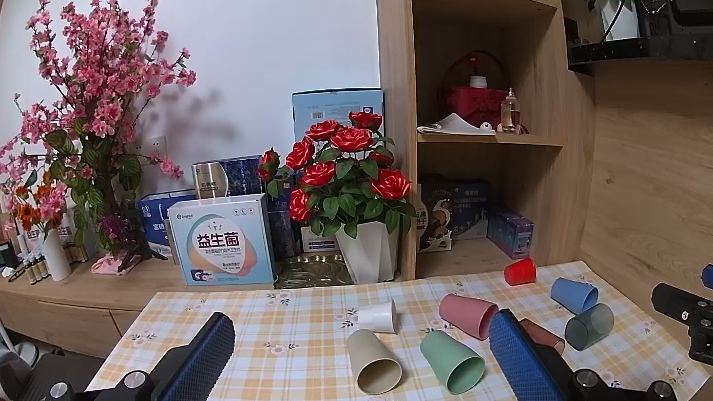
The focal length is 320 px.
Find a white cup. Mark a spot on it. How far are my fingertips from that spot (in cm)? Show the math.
Where the fingertips would meet: pixel (359, 304), depth ≈ 13.1 cm
White cup: pixel (377, 317), depth ≈ 56.0 cm
Ahead = object depth − fingertip depth = 56.0 − 13.1 = 42.9 cm
Right of the fingertips ≈ 3.3 cm
Down from the fingertips ≈ 13.9 cm
Total distance = √(ahead² + right² + down²) = √(42.9² + 3.3² + 13.9²) = 45.2 cm
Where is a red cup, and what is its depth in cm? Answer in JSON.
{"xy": [522, 271], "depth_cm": 69.3}
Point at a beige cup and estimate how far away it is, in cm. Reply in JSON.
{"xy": [377, 370], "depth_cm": 47.2}
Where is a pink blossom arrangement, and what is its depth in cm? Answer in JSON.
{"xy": [115, 69], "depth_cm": 66.8}
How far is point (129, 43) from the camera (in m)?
0.679
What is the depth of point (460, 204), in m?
1.004
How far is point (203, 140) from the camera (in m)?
0.967
